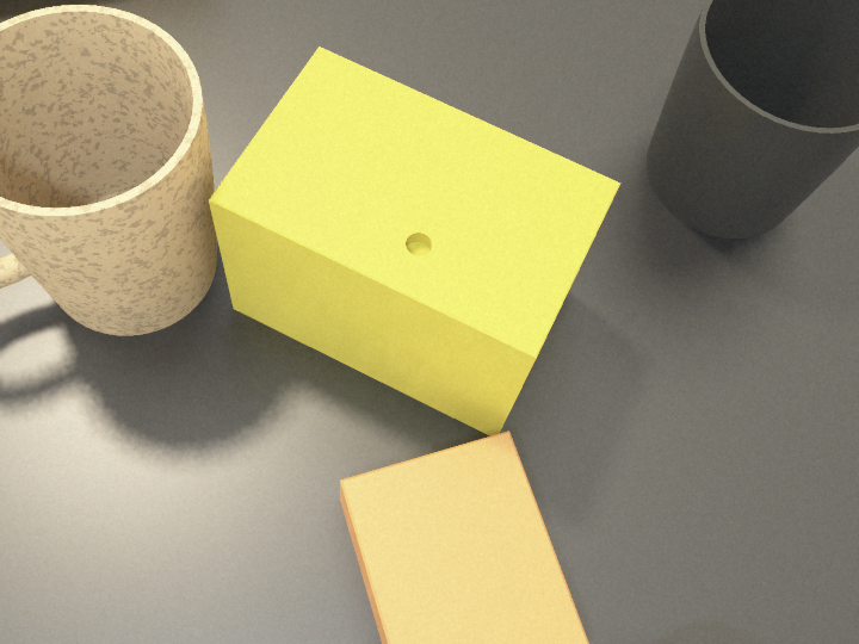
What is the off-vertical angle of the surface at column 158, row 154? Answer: 5°.
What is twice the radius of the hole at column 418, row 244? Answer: 0.8 cm.
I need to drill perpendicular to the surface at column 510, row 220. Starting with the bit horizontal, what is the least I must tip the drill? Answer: 90°.
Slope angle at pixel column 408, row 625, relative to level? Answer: 0°.
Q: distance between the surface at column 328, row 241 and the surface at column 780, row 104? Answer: 22.4 cm.
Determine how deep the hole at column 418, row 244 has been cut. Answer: 0.6 cm.
